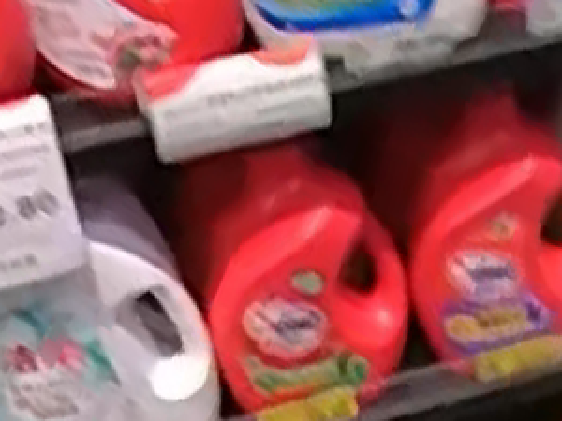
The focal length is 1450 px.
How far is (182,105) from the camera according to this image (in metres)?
1.21

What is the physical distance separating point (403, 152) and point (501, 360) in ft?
1.00

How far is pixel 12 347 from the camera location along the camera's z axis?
1.29 m

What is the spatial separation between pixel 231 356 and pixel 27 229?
0.27 meters

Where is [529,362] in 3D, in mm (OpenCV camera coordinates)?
(240, 148, 1398)

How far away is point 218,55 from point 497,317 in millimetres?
395

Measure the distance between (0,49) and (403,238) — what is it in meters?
0.43

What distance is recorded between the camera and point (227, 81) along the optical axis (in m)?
1.19

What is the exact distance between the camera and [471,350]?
1.44 meters

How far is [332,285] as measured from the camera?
1346 mm

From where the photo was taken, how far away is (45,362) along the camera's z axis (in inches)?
51.07

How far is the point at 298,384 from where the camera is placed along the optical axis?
4.529 feet

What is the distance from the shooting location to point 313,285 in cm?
132.4

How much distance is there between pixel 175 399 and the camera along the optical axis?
136.9 cm

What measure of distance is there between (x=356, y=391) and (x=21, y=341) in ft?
1.04

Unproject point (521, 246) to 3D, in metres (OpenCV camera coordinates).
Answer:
(0.233, 0.035, 1.398)

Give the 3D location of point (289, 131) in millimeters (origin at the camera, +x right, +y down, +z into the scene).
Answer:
(7, -63, 1169)
